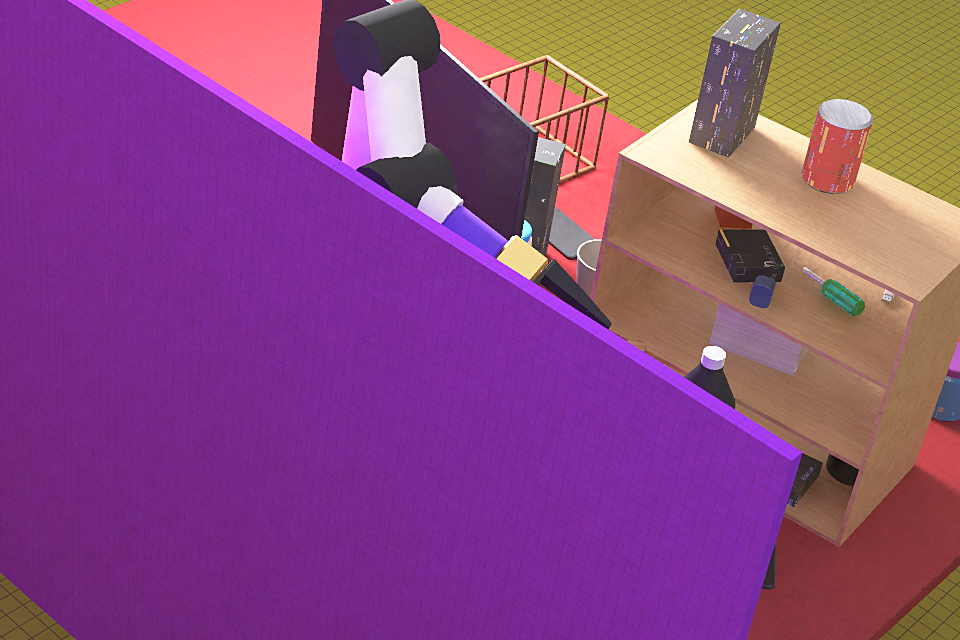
The screwdriver seen at (838, 294) and the box seen at (734, 82) sit about 0.33 m from each other.
The estimated depth of the box seen at (734, 82) from the camera is 2.57 m.
Comparing how far the charger seen at (762, 291) and point (92, 625) are from the camera, the farther is point (92, 625).
From the lens, point (895, 252) is about 2.50 m away.
In this image, the depth of point (950, 480) is roughly 2.82 m.
